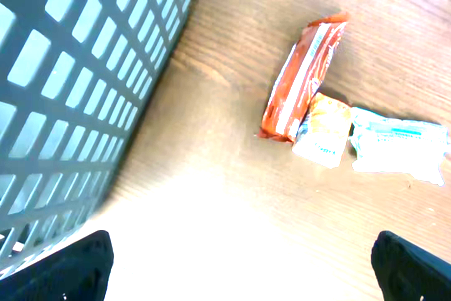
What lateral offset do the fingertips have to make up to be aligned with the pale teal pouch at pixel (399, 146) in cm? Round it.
18 centimetres to the right
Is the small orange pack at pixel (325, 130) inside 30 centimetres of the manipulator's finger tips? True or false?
true
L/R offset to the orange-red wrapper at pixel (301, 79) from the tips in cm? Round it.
7 centimetres to the right
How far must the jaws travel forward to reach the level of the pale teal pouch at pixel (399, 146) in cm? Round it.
20 centimetres
